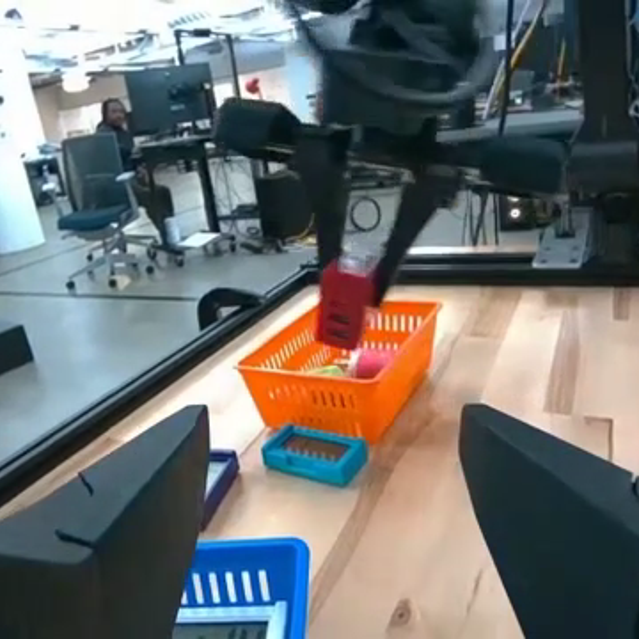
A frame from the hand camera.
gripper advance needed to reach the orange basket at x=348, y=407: 24.5 cm
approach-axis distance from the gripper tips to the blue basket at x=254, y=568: 9.4 cm
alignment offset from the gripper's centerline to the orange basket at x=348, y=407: Right 3.1 cm; down 12.7 cm
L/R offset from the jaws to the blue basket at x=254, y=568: Left 2.3 cm
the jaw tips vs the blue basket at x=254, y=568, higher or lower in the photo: Higher
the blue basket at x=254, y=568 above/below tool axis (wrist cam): Down 12.2 cm
